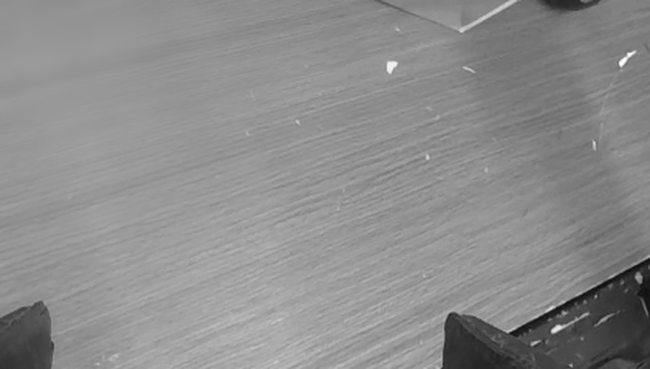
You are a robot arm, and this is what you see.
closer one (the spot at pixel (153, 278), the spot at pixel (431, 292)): spot at pixel (153, 278)
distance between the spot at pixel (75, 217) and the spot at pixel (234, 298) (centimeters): 9.6
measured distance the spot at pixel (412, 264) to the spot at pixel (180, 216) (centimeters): 15.3
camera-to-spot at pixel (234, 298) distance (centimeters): 36.2
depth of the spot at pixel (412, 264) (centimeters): 42.5
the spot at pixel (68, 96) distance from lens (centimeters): 34.0
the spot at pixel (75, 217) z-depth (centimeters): 32.9
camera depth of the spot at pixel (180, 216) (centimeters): 35.7
